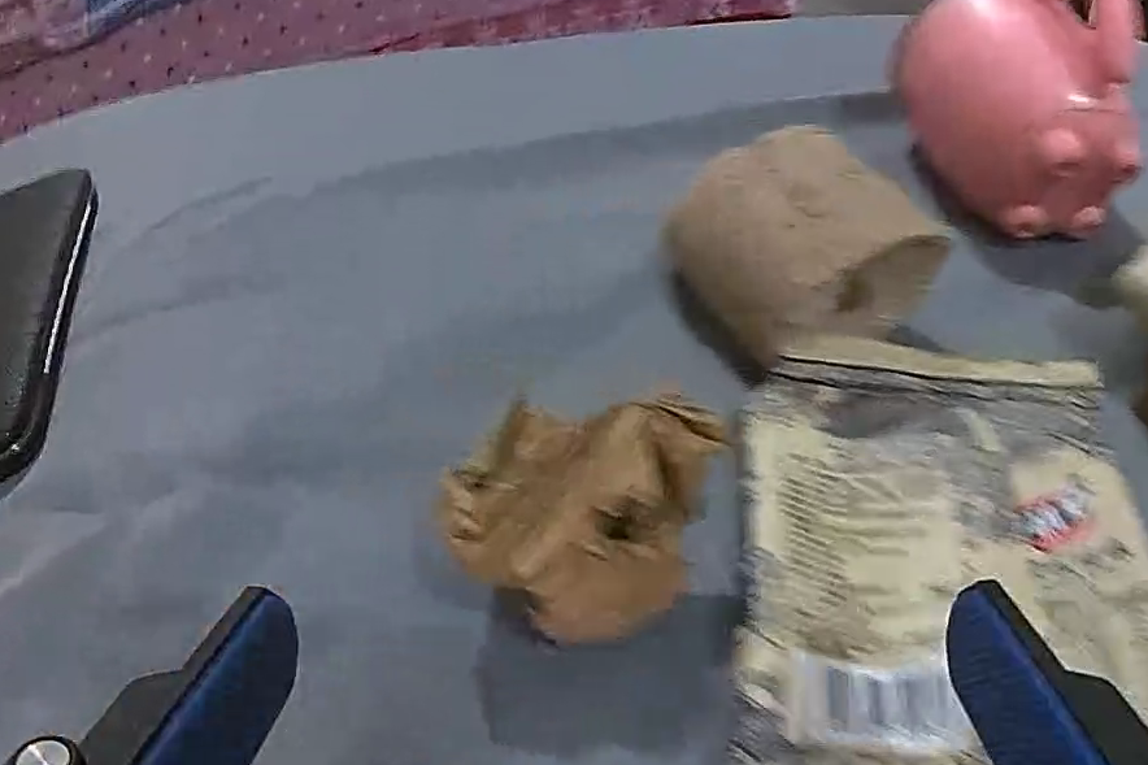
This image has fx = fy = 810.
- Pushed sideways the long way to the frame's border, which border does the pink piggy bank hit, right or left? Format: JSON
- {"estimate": "left"}
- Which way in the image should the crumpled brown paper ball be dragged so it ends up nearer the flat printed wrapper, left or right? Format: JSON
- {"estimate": "right"}
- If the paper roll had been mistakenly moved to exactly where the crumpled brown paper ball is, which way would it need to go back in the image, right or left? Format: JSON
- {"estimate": "right"}
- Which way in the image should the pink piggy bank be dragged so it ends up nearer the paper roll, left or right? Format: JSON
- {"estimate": "left"}
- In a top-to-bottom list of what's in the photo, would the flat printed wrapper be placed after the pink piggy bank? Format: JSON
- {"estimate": "yes"}
